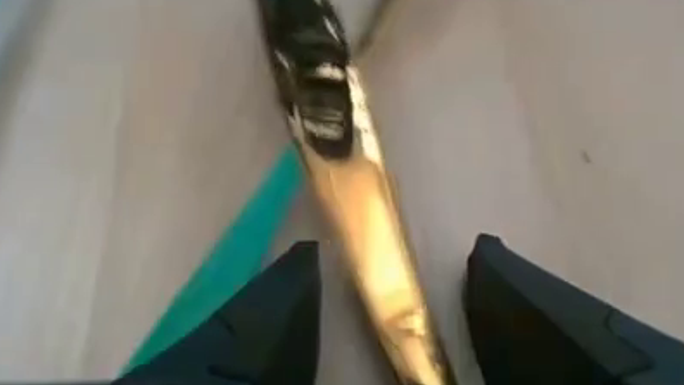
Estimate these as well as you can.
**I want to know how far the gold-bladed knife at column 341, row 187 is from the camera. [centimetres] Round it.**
That's 10 cm.

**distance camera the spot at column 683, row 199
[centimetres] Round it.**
Maybe 11 cm.

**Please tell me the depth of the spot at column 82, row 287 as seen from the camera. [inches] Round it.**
I'd say 5 in.

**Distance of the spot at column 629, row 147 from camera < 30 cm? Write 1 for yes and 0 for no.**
1

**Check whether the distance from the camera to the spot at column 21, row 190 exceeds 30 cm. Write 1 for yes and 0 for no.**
0

